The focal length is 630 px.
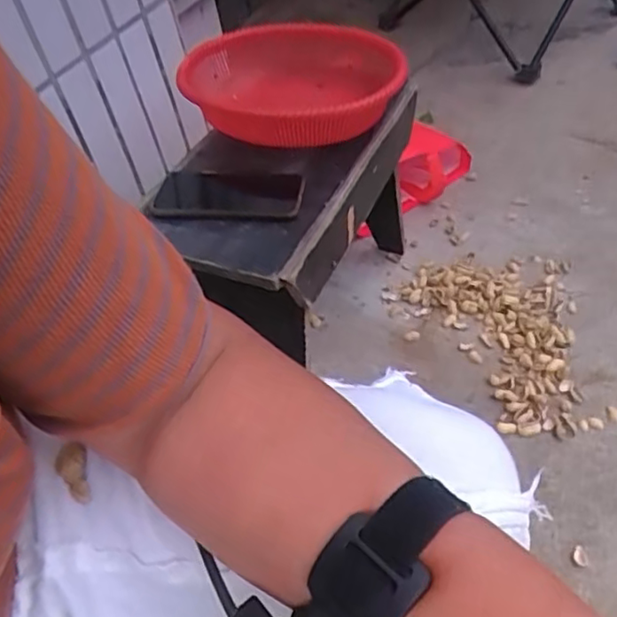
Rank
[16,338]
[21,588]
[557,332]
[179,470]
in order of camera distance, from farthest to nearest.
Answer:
[557,332] > [21,588] > [179,470] > [16,338]

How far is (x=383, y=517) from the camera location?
22.4 cm

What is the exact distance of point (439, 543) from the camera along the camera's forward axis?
0.694ft

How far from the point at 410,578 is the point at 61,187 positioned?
0.597 ft

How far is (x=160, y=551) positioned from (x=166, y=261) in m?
0.15

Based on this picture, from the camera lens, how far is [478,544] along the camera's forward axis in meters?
0.21

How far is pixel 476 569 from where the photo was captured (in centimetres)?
20.2

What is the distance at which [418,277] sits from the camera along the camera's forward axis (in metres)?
1.07

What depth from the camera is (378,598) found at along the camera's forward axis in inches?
8.13

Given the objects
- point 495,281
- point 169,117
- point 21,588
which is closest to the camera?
point 21,588

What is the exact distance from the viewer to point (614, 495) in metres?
0.77

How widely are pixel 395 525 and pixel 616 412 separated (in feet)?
2.40

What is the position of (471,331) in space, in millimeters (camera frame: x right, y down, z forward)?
(250, 36, 970)

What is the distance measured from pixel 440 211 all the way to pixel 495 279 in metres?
0.24

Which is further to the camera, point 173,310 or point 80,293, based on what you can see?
point 173,310

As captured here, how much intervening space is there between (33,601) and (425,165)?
107.5cm

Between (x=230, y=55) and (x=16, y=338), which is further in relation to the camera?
(x=230, y=55)

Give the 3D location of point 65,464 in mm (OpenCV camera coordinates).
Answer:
(-130, 83, 336)

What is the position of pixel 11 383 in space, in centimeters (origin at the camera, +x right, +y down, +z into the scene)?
(-11.1, 2.8, 23.7)

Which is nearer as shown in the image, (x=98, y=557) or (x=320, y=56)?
(x=98, y=557)

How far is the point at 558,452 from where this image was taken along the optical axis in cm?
81.7

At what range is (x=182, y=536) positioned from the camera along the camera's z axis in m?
0.32

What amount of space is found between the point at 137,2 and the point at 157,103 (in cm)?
16.0
